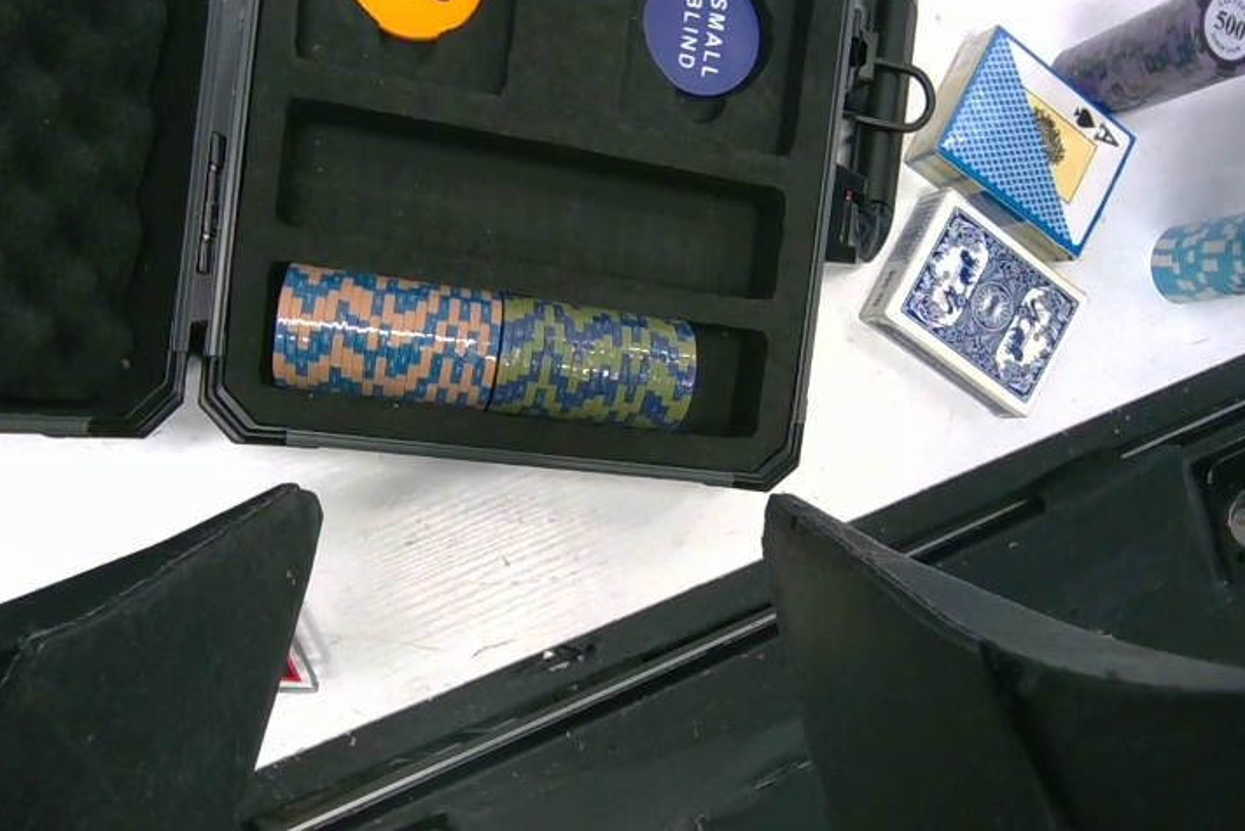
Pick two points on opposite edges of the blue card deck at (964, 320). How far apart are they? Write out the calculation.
True size ≈ 6.7 cm
Edges: (934, 364), (1017, 245)
Apparent size = sqrt((1017 - 934)^2 + (364 - 245)^2) = 145 px
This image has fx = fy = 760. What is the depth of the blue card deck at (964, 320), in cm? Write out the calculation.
Distance = focal length * true size / apparent size = 760 * 6.7 / 145 = 35.1 cm
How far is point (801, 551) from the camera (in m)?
0.124
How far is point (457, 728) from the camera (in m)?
0.314
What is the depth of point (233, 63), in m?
0.232
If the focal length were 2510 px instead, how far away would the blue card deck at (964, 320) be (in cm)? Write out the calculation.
Distance = focal length * true size / apparent size = 2510 * 6.7 / 145 = 116.0 cm
